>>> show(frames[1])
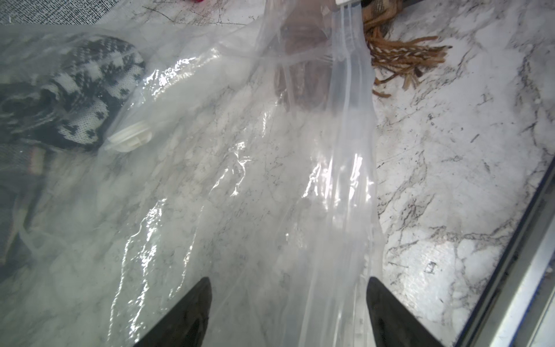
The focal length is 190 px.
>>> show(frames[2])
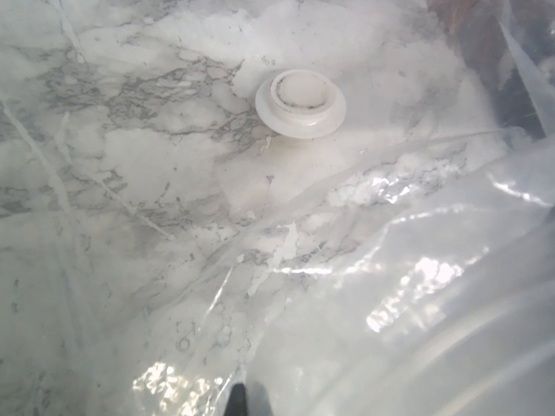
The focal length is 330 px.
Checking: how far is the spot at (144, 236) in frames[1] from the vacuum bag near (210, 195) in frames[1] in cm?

8.2 cm

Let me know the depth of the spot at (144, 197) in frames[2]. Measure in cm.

15.3 cm

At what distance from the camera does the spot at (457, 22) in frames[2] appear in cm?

33.5 cm

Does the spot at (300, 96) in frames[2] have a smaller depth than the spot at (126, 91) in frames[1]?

Yes

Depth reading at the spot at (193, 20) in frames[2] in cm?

20.3 cm

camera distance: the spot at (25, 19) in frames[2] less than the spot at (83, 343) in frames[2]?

No

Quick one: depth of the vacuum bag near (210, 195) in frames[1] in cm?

21.1 cm

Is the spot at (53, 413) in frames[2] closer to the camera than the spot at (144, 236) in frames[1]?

Yes

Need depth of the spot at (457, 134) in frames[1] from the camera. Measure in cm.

18.5 cm

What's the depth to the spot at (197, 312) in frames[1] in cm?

8.0 cm

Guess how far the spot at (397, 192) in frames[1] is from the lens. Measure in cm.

17.8 cm

